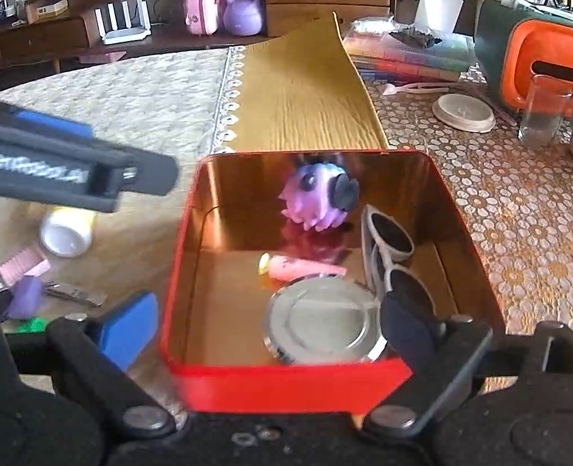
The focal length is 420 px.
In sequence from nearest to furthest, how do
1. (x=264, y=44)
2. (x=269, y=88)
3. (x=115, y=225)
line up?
(x=115, y=225), (x=269, y=88), (x=264, y=44)

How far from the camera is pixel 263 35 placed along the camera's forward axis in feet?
5.268

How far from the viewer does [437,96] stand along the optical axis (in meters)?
0.526

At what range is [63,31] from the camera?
1.609m

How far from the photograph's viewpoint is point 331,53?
0.552m

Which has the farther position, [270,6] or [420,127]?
[270,6]

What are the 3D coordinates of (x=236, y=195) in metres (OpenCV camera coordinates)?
(-0.041, -0.030, 0.342)

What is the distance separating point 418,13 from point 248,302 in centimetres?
156.7

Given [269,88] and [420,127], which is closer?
[420,127]

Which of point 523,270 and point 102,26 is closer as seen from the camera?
point 523,270

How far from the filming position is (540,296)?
0.287m

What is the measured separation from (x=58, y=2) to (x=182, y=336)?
204.0 centimetres

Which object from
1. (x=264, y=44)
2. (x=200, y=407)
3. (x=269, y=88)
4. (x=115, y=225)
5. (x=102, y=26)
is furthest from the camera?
(x=102, y=26)

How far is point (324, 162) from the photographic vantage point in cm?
32.1

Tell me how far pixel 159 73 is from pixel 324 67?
0.256 metres

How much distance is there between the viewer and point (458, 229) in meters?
0.266

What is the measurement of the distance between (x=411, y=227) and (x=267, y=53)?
1.353 ft

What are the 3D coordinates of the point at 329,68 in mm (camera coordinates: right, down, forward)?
(61, -224, 544)

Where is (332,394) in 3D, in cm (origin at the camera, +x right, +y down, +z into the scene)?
(2.4, 8.3, 20.4)

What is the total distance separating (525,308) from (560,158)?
247 mm

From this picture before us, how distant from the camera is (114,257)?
32.7 cm

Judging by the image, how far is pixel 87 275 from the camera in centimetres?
31.4

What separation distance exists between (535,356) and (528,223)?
0.325m
